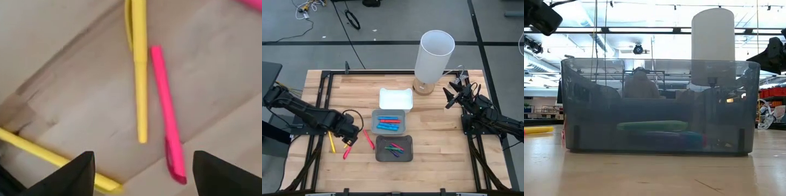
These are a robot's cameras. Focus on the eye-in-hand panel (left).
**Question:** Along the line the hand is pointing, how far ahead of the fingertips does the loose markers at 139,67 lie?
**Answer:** approximately 104 millimetres

